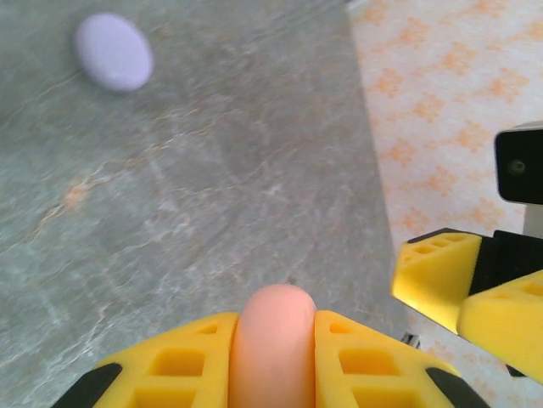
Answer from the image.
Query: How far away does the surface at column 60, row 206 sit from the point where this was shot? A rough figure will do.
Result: 19 centimeters from the camera.
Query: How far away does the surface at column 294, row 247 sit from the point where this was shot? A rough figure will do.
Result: 38 centimeters from the camera.
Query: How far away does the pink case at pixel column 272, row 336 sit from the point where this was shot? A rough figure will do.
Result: 7 centimeters from the camera.
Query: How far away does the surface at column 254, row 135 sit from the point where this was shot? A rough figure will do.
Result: 35 centimeters from the camera.
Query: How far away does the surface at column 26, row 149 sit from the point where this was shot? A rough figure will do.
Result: 18 centimeters from the camera.
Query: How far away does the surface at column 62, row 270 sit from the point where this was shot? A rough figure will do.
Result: 19 centimeters from the camera.
